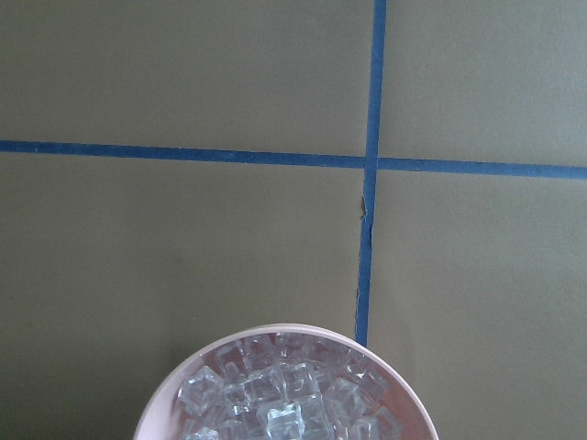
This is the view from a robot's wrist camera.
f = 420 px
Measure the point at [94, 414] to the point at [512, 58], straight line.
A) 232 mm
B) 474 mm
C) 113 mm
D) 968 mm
B)
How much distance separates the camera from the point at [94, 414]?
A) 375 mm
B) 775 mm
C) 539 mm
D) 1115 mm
A)
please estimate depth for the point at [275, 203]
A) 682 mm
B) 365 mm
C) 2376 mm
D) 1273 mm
B)
